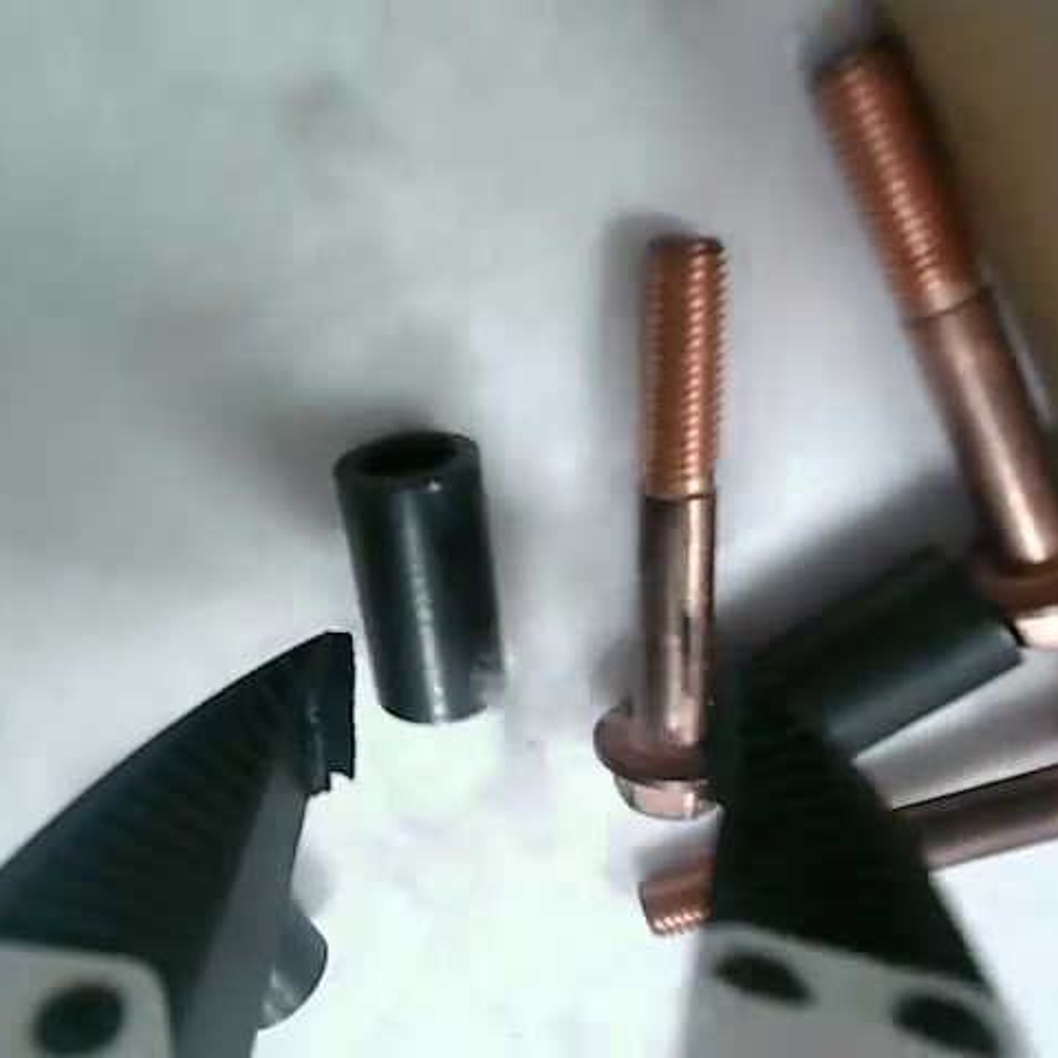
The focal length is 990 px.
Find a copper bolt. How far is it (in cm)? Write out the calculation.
Location: (679, 508)
Edges: (651, 816), (667, 234)
Apparent size = √((667 − 651)² + (816 − 234)²) = 582 px
True size ≈ 7.5 cm
Depth = focal length × true size ÷ apparent size = 990 × 7.5 ÷ 582 = 12.8 cm
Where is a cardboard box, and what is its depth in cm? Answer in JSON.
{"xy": [1041, 133], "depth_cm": 9.7}
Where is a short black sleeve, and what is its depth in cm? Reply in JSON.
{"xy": [417, 578], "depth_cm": 11.9}
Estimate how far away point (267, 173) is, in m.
0.11
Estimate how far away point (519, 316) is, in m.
0.12
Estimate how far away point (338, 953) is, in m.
0.16
